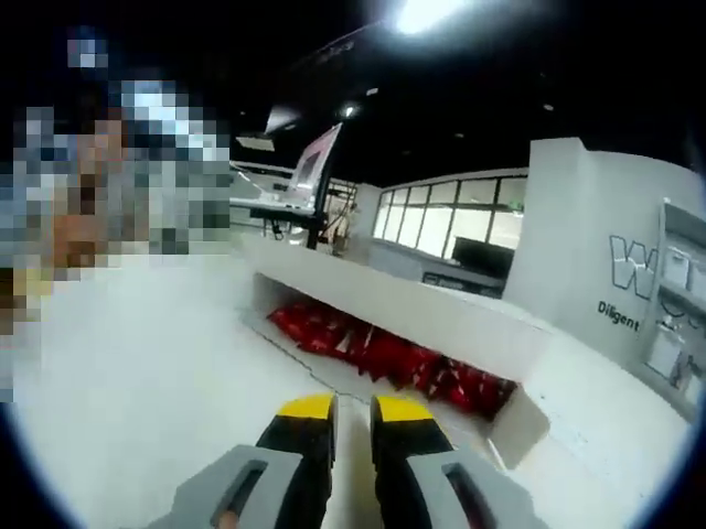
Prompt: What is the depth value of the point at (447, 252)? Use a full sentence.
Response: The point at (447, 252) lies at roughly 153.6 inches from the camera.

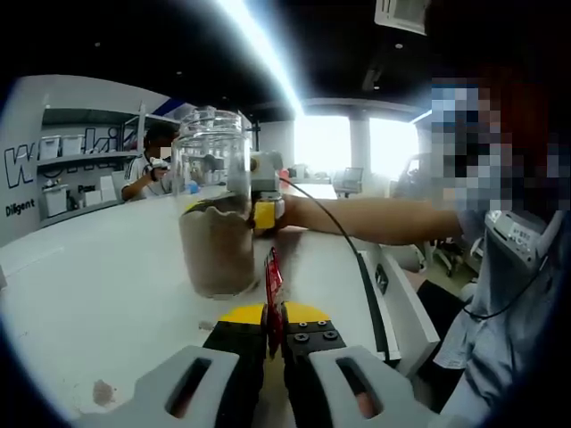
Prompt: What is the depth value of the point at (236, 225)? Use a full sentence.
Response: The point at (236, 225) lies at roughly 6.1 inches from the camera.

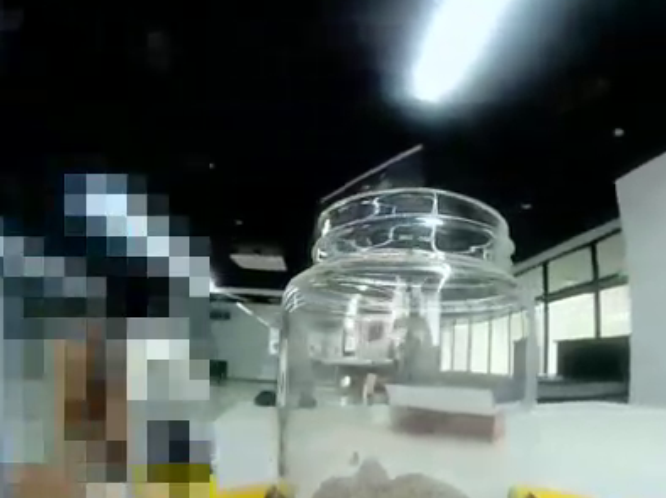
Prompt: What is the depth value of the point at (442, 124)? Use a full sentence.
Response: The point at (442, 124) lies at roughly 98.2 inches from the camera.

